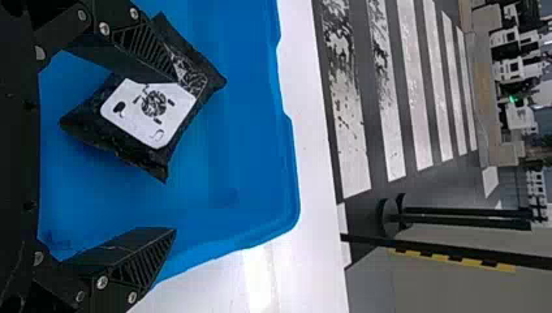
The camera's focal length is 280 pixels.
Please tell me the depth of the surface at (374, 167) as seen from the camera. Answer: 7.3 ft
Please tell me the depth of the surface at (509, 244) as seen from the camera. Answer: 6.3 ft
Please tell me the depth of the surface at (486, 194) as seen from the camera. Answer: 18.3 ft
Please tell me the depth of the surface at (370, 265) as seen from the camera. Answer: 6.7 ft
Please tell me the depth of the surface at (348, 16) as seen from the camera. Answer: 7.0 ft
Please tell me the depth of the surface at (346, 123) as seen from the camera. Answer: 6.5 ft
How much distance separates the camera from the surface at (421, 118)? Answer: 10.3 ft
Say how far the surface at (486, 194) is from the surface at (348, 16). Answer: 17.6 ft
